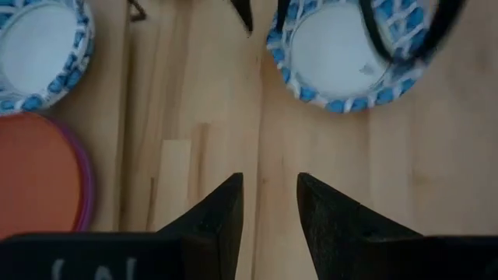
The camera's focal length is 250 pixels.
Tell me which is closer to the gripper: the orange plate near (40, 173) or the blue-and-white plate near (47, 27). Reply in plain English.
Closer one's the orange plate.
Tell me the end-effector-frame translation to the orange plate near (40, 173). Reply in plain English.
Move 25.5 cm left, 7.7 cm down and 16.2 cm forward.
